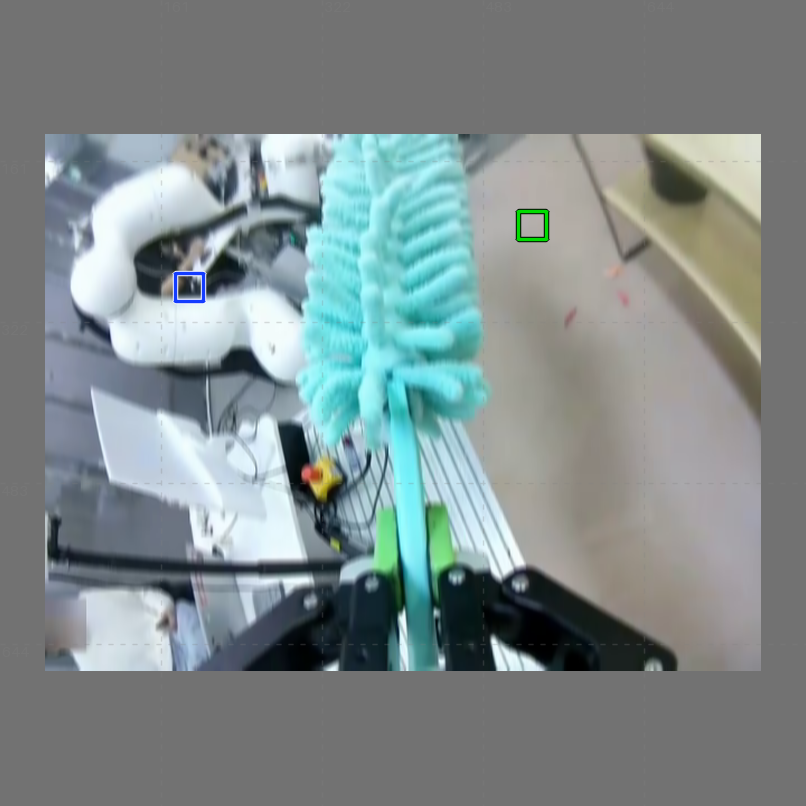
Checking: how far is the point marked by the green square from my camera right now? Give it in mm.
approximately 660 millimetres

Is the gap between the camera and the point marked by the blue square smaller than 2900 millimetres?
yes

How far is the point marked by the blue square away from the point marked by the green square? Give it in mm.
approximately 2005 millimetres

